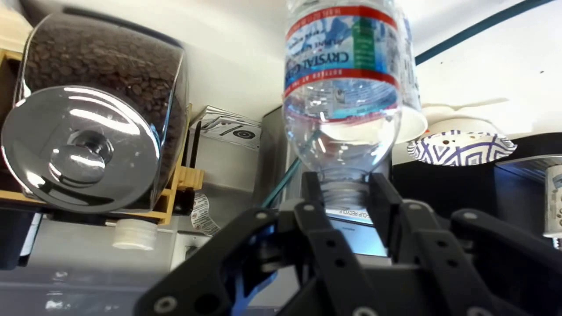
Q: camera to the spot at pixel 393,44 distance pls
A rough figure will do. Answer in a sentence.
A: I'd say 7 inches.
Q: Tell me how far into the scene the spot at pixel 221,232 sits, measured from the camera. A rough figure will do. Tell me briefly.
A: Somewhere near 4 inches.
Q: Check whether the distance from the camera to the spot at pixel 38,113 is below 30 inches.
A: yes
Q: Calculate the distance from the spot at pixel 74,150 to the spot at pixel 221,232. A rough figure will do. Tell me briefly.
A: Roughly 10 inches.
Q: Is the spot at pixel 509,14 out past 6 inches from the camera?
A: yes
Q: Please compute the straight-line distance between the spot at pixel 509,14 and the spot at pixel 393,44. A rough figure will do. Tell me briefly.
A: Around 6 inches.
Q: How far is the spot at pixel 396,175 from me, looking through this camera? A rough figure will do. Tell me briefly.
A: Estimated at 30 inches.
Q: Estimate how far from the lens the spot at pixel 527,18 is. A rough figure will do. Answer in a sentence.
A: That's 11 inches.
